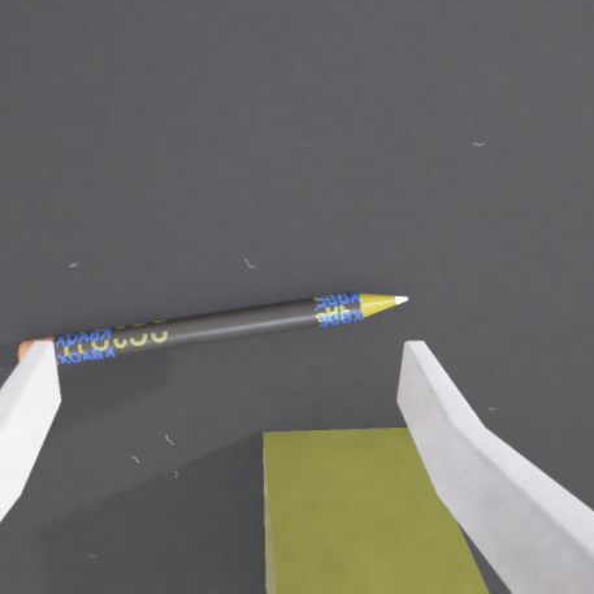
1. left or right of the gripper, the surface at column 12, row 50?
left
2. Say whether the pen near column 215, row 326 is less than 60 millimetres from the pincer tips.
yep
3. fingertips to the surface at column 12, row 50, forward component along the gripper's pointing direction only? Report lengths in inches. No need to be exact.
2 inches
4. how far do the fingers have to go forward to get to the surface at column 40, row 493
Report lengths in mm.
48 millimetres
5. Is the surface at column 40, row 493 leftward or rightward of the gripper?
left
